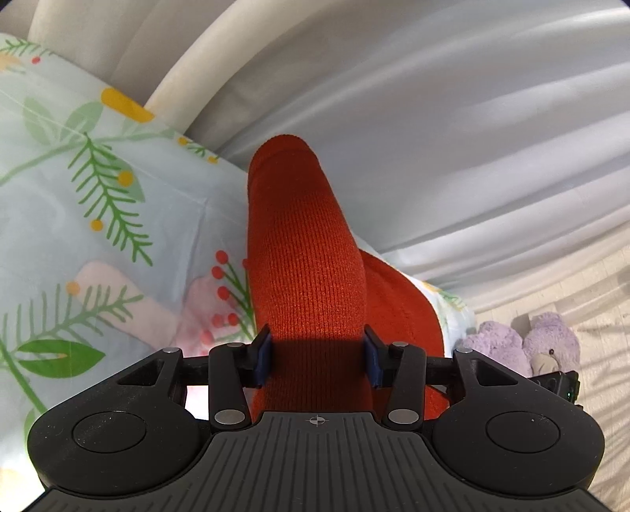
Q: what is distance of the point at <481, 330> to the camera
(in m) Format: JSON
A: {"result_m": 0.545}
Q: Which one is closer to the lens, the point at <497, 88> or the point at <418, 245>, in this image? Format: JSON
A: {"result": "point at <497, 88>"}
Q: The point at <490, 422> is how far from the point at <391, 53>, in m? Format: JSON
A: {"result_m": 0.303}
Q: At what distance from the camera does the point at <391, 53> appear, in m? Format: JSON
A: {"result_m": 0.231}
Q: camera to the point at <490, 422> distance pls
(in m) Format: JSON
A: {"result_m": 0.052}
